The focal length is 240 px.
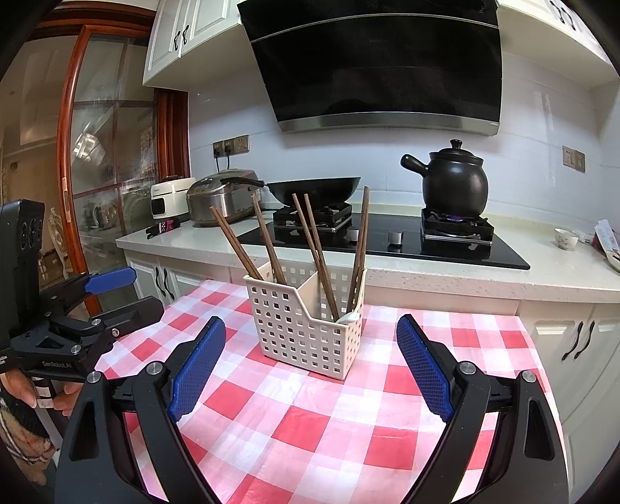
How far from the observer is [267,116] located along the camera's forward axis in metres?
1.023

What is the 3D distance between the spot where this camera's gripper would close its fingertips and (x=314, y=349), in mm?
197

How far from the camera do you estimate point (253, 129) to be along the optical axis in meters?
1.075

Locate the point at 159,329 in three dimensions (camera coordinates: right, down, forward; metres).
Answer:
(-0.331, 0.159, 0.425)

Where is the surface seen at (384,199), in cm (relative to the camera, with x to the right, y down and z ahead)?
(30.8, -24.3, 96.6)

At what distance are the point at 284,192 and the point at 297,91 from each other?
1.476 feet

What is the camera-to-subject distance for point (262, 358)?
362 millimetres

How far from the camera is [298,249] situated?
57.6 cm

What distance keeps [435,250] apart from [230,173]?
0.819 metres

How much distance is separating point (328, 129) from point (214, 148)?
67.8 centimetres

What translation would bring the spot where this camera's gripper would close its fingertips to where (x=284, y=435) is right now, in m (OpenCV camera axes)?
(-0.033, 0.177, 0.097)

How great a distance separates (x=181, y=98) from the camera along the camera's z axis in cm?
111.7

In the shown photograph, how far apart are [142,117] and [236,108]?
2.083 ft

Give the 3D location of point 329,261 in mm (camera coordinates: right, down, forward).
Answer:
(37, 12, 495)

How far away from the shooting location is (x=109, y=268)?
1.010 meters

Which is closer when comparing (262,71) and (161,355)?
(161,355)

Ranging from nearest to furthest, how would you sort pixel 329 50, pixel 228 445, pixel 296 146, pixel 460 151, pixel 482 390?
pixel 482 390
pixel 228 445
pixel 460 151
pixel 329 50
pixel 296 146

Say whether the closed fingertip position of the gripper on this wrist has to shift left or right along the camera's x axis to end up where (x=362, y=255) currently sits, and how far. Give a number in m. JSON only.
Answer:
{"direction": "right", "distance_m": 0.066}

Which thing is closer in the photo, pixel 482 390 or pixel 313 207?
pixel 482 390

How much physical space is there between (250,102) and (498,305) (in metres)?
1.311

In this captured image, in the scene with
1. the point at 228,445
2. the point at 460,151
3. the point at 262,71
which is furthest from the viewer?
the point at 262,71

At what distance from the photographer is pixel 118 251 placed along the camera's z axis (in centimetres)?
105.8

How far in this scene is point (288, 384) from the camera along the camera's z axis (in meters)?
0.308

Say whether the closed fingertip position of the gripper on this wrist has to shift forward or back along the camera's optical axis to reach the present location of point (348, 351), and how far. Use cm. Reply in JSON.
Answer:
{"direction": "forward", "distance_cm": 17.4}

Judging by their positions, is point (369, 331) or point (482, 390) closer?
point (482, 390)

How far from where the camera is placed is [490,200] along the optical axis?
2.553 feet

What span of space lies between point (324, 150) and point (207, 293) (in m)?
0.769
